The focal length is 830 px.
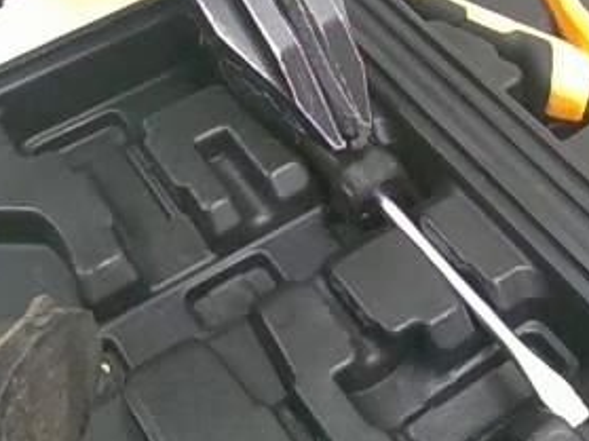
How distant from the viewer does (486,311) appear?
0.620ft

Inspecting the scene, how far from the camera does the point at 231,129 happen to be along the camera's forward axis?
8.81 inches

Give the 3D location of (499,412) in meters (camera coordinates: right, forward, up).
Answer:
(0.045, 0.181, -0.042)

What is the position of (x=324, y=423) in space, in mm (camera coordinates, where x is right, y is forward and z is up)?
(6, 176, -43)

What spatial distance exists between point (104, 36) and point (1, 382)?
0.598 ft

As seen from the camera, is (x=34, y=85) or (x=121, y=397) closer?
(x=121, y=397)

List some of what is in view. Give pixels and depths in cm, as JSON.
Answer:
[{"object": "silver shaft", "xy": [488, 319], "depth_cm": 18.8}]

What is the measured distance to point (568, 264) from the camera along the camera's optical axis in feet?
0.617

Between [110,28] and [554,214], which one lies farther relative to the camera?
[110,28]

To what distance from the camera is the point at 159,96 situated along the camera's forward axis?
0.246 metres

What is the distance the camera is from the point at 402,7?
0.233 meters

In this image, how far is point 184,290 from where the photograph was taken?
0.208 meters

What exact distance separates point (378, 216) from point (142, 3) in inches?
3.70

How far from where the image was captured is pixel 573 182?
0.655 feet

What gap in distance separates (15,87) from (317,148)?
87mm

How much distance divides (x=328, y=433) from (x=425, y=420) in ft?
0.074

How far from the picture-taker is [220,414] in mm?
180
